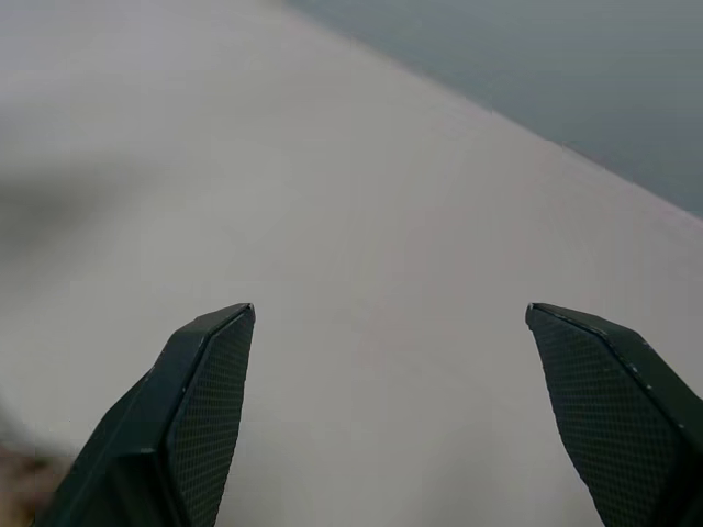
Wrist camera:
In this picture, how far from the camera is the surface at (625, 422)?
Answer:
The camera sees the surface at (625, 422) at a depth of 6.7 centimeters.
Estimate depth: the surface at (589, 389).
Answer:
The distance from the camera to the surface at (589, 389) comes out to 7.7 centimeters.
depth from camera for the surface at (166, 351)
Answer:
Measured from the camera, the surface at (166, 351) is 7.1 centimeters away.
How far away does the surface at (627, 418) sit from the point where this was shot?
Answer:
Along the camera's viewing axis, the surface at (627, 418) is 6.7 centimeters out.
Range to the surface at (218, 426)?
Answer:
The surface at (218, 426) appears at a camera distance of 7.5 centimeters.
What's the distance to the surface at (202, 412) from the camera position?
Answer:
The surface at (202, 412) has a depth from the camera of 6.8 centimeters.
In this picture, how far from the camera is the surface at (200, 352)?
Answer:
The range from the camera to the surface at (200, 352) is 7.2 centimeters.
